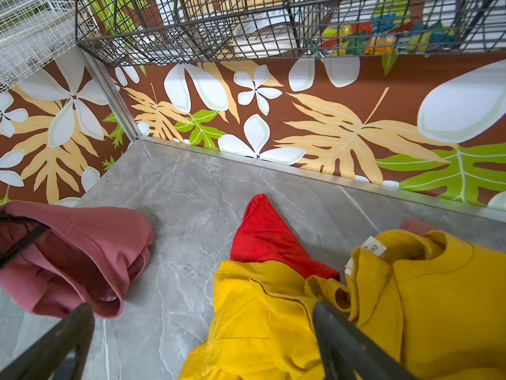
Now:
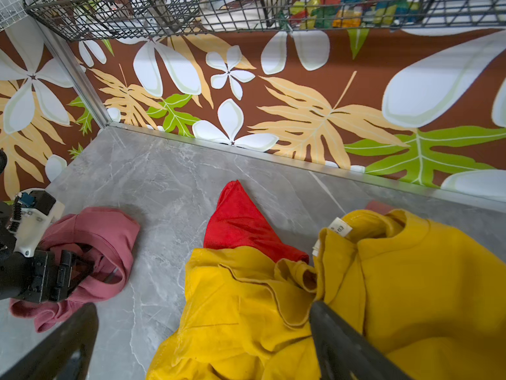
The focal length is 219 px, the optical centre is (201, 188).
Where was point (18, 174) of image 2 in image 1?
[58, 184]
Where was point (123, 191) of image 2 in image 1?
[152, 202]
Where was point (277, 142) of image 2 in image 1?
[304, 156]
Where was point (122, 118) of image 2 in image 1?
[150, 132]
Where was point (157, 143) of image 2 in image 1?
[184, 156]
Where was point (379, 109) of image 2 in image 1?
[414, 125]
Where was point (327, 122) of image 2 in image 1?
[357, 137]
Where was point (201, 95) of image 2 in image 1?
[228, 110]
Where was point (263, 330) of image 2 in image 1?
[294, 346]
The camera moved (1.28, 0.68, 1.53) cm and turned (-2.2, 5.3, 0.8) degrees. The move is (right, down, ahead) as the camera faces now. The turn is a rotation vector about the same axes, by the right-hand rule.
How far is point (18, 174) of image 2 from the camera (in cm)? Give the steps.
Match in image 1: (58, 184)
Lens distortion: small
Corrected for the turn = (58, 184) rotated by (2.2, -5.3, -0.8) degrees = (27, 177)
Disparity in x = 27 - 18 = 9 px, too small to triangulate
Depth ~ 59.5 cm
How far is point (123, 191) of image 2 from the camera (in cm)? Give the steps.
Match in image 1: (152, 202)
Lens distortion: small
Corrected for the turn = (152, 202) rotated by (2.2, -5.3, -0.8) degrees = (130, 195)
Disparity in x = 130 - 123 = 7 px, too small to triangulate
Depth ~ 52.2 cm
